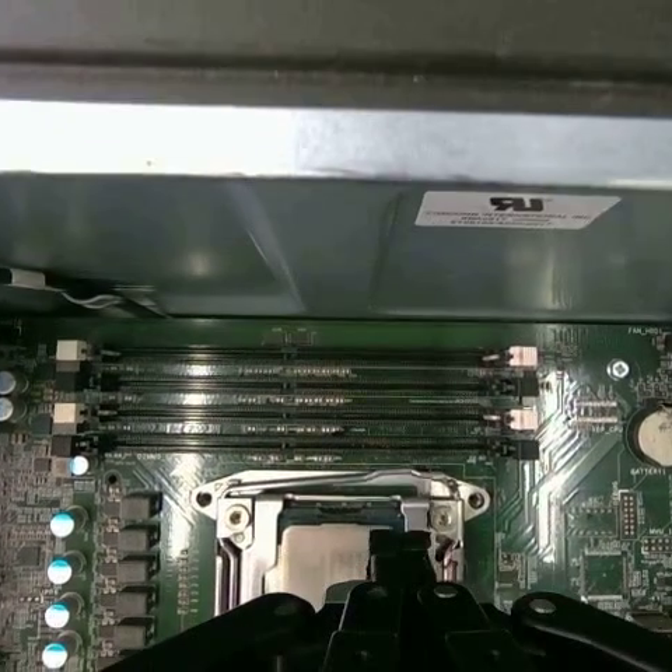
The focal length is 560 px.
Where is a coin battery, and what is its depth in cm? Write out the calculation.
Location: (658, 434)
Edges: (661, 408), (661, 466)
Span in the image = 466 - 408 = 58 px
Real span ≈ 2.0 cm
Distance = focal length * real span / span in the image = 560 * 2.0 / 58 = 19.3 cm
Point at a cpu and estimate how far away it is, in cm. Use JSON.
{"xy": [304, 567], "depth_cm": 18.2}
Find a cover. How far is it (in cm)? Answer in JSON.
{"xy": [262, 535], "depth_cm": 18.4}
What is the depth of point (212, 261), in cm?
13.2
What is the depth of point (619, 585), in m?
0.192
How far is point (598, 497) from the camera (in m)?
0.195
